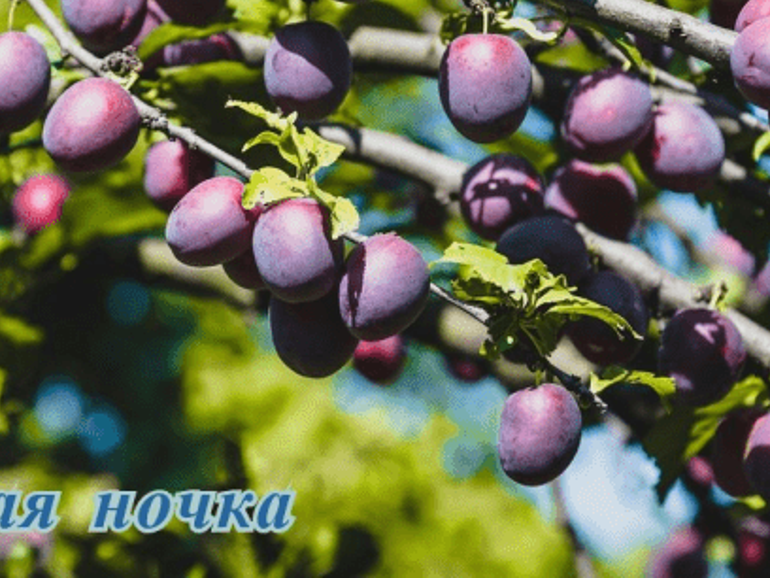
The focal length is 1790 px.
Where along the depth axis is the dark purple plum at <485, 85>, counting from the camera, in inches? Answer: 23.5in.
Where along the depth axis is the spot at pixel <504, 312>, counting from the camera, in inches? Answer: 22.9in.
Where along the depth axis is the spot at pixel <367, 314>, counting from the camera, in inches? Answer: 21.8in.
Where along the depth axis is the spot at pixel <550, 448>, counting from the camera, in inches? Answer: 22.7in.
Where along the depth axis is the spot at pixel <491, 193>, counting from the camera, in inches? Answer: 27.1in.
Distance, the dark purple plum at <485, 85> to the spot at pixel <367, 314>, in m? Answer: 0.094m.
